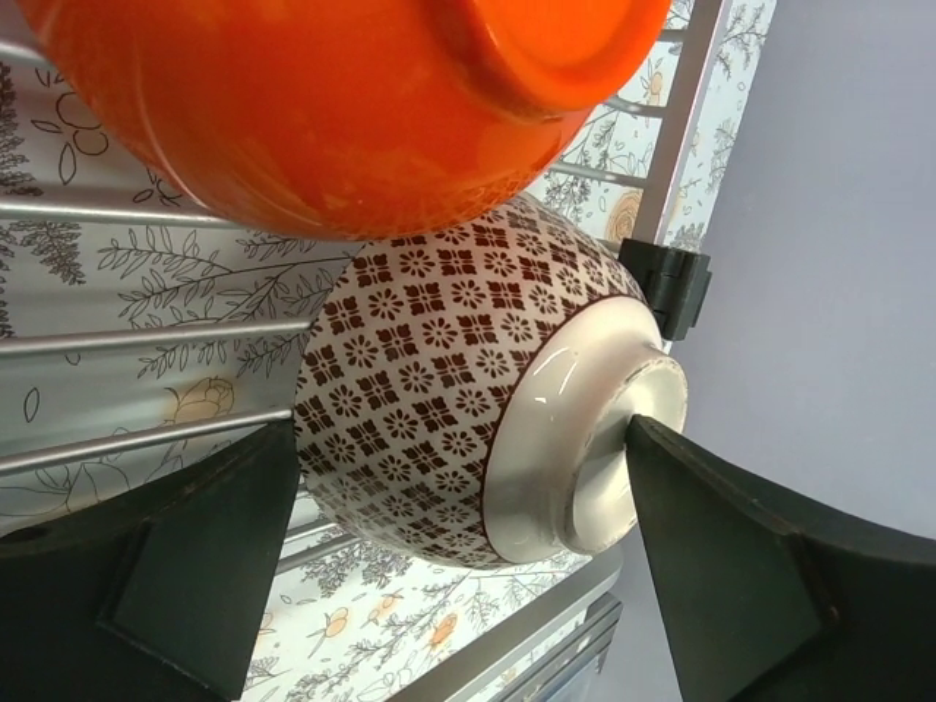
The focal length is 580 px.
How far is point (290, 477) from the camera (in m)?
0.138
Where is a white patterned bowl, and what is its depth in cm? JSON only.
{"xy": [426, 386], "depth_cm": 11.0}
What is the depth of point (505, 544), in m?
0.122
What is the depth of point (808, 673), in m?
0.070
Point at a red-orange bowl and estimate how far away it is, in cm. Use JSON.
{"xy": [353, 103], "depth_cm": 7.1}
